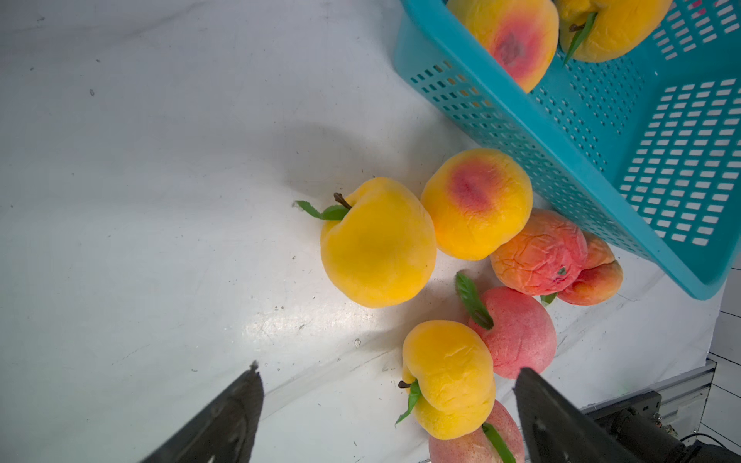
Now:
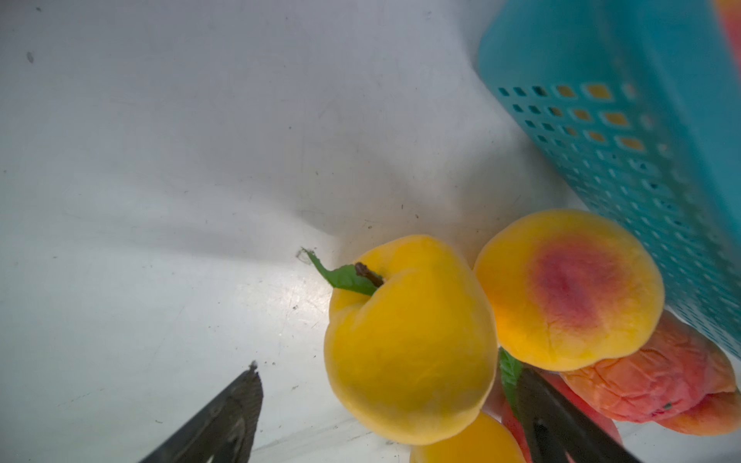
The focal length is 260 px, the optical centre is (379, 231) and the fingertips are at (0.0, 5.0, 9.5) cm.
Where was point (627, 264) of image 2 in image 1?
[502, 168]
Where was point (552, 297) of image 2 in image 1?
[462, 197]
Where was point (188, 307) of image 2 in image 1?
[211, 266]
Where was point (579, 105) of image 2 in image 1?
[447, 75]
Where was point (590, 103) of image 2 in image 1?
[449, 71]
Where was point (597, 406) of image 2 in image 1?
[522, 288]
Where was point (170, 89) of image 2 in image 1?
[186, 104]
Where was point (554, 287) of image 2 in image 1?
[463, 191]
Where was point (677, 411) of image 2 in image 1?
[573, 277]
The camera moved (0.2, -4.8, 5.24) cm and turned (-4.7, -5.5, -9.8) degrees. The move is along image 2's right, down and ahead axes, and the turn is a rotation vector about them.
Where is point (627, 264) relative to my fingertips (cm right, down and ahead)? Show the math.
Match in image 1: (502, 168)
Lens distortion: small, but non-square pixels can throw off triangulation
Estimated depth: about 10.3 cm
Right of the camera = (x - centre x) * depth / focal length = (627 - 379) * 10.3 / 260 = 9.8 cm
Down from the camera = (y - centre y) * depth / focal length = (264 - 231) * 10.3 / 260 = 1.3 cm
Offset = (right, down, depth) - fingertips = (9.8, 1.3, 10.3) - (0.0, 5.0, 9.5) = (9.8, -3.7, 0.8) cm
Would closing now pinch that exact spot? no
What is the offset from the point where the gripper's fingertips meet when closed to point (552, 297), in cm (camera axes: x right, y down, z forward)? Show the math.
Match in image 1: (462, 197)
Lens distortion: small
Corrected for the turn = (462, 197) rotated by (4.7, 5.5, 9.8) degrees = (498, 191)
Shift in y = 191 - 297 = -106 px
Pixels from centre = 191 - 231 = -40 px
Depth = (focal length * move down - pixels from centre * move ahead) / shift = (260 * (-4.8) - (-40) * 5.24) / (-106) = (-1248 - (-209.6)) / (-106) = -1038.4 / (-106) = 9.8 cm
Right of the camera: about 6.5 cm
Down from the camera: about 2.3 cm
Offset = (right, down, depth) - fingertips = (6.5, 2.3, 9.8) - (0.0, 5.0, 9.5) = (6.5, -2.7, 0.3) cm
Would closing now pinch that exact spot? no
